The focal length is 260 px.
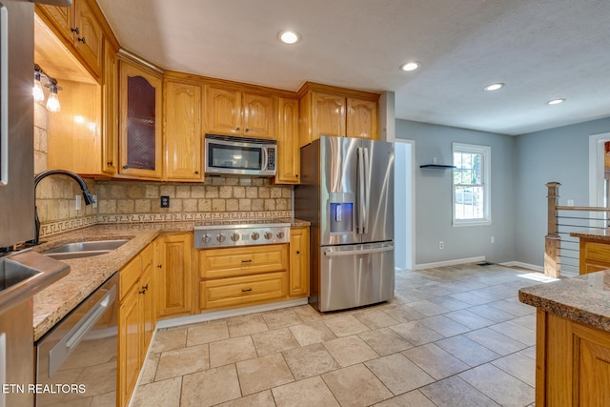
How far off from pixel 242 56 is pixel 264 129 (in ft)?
2.57

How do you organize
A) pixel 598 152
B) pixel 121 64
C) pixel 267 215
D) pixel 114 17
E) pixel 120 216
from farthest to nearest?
pixel 598 152 → pixel 267 215 → pixel 120 216 → pixel 121 64 → pixel 114 17

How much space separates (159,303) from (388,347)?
1979 mm

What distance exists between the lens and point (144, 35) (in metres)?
1.95

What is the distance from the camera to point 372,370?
69.3 inches

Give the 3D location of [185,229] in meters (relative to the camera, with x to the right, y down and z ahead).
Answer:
(-1.09, 0.23, 2.35)

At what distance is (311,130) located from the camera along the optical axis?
2797 mm

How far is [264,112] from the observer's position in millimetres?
2883

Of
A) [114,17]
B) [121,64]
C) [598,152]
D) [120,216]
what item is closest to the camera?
[114,17]

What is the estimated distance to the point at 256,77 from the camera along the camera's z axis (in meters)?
2.63

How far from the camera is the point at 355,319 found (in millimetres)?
2516

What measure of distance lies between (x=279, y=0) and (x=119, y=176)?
1.83 m

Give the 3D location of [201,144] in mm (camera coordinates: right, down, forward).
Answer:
(-1060, -606, 2637)

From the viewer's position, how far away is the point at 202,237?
7.78 feet

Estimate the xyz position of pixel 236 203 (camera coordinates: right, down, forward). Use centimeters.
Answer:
(-81, 0, 306)

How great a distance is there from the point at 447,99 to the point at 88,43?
357 centimetres

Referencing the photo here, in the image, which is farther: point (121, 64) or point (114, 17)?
point (121, 64)

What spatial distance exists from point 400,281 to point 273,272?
1.99 meters

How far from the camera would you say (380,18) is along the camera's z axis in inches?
69.0

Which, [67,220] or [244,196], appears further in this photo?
[244,196]

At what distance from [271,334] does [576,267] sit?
197 inches

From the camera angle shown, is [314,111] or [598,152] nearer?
[314,111]

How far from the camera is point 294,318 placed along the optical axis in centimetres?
253
